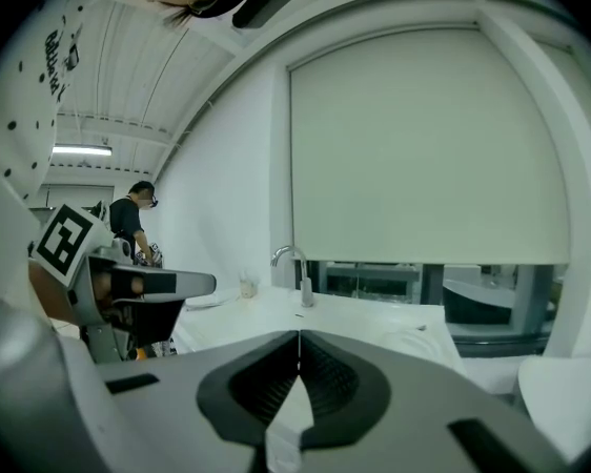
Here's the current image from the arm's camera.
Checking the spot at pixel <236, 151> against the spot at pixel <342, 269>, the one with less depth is the spot at pixel <236, 151>.
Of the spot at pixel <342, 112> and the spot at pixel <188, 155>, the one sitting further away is the spot at pixel <188, 155>.
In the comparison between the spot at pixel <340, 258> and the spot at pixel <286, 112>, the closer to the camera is the spot at pixel <340, 258>.
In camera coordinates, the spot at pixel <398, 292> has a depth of one hundred seven centimetres.
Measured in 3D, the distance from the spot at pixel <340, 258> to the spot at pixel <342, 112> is eighty-four centimetres.
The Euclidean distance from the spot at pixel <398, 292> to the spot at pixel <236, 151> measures one hundred sixty-three centimetres.
